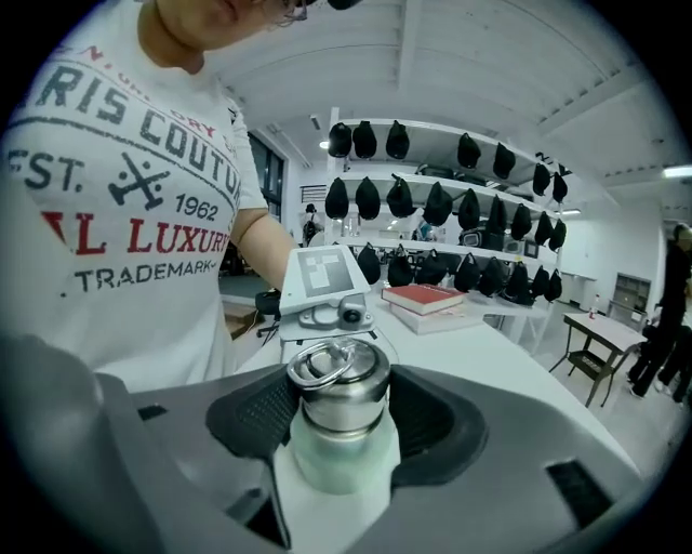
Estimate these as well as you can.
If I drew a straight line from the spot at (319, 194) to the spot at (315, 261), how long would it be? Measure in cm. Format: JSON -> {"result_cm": 699}
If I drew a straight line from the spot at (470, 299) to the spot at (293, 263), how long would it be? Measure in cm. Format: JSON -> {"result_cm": 141}
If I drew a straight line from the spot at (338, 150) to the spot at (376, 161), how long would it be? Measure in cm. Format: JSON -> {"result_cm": 64}
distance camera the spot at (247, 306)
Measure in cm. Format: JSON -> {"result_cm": 178}
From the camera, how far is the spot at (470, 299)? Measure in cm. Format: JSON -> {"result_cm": 110}
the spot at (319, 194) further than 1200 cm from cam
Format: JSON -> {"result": false}
